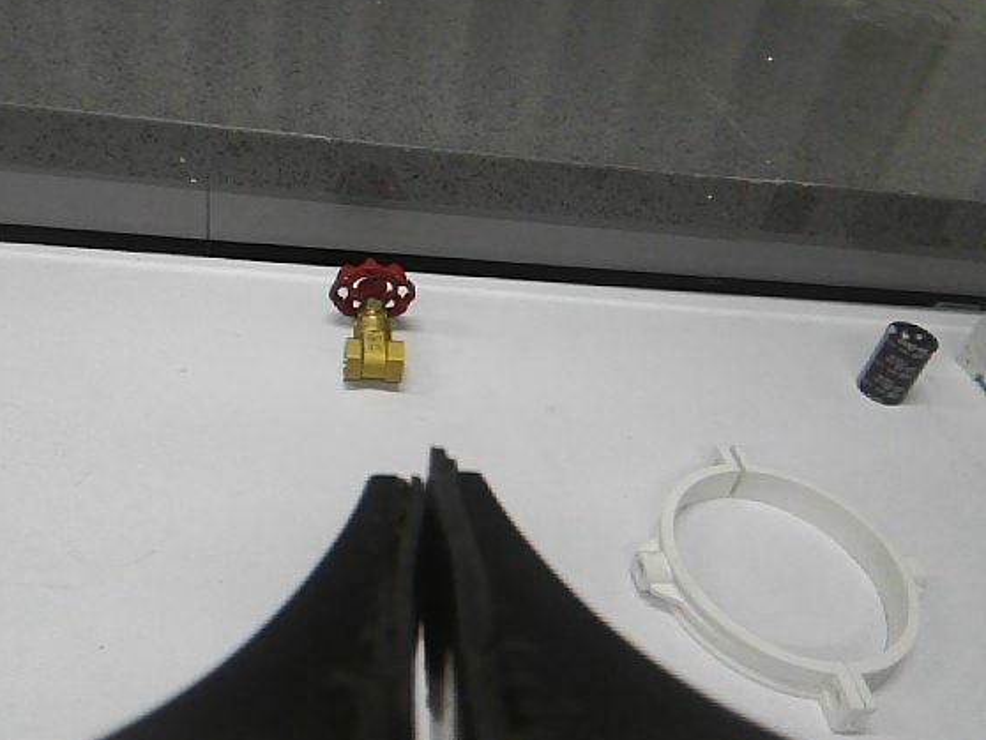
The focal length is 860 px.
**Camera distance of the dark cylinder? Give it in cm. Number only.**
52.4

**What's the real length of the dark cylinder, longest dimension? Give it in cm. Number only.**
5.1

